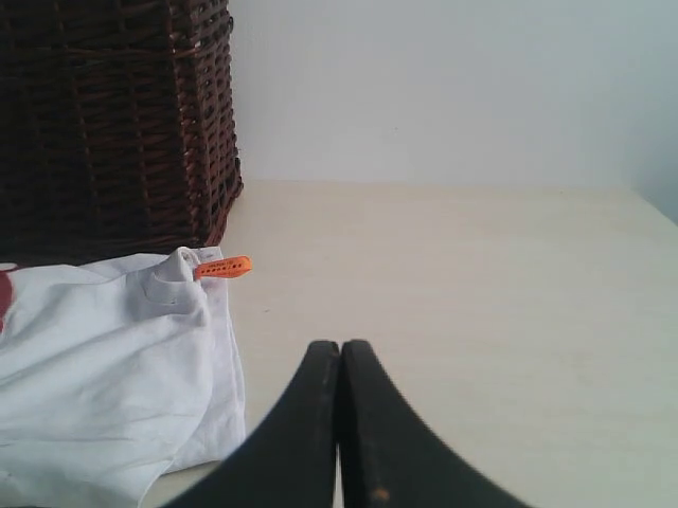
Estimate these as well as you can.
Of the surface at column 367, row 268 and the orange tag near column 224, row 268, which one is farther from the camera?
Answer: The surface at column 367, row 268
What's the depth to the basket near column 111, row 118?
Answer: 437 millimetres
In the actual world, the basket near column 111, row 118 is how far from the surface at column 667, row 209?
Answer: 724 millimetres
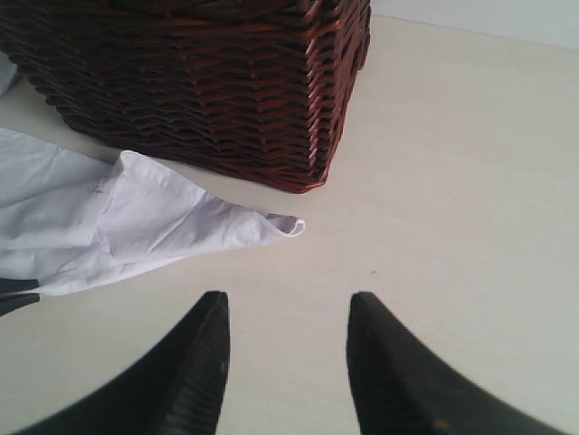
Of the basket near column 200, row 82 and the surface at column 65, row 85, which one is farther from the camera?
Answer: The surface at column 65, row 85
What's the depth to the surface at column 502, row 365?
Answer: 357 millimetres
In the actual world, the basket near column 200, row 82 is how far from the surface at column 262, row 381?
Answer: 238 millimetres
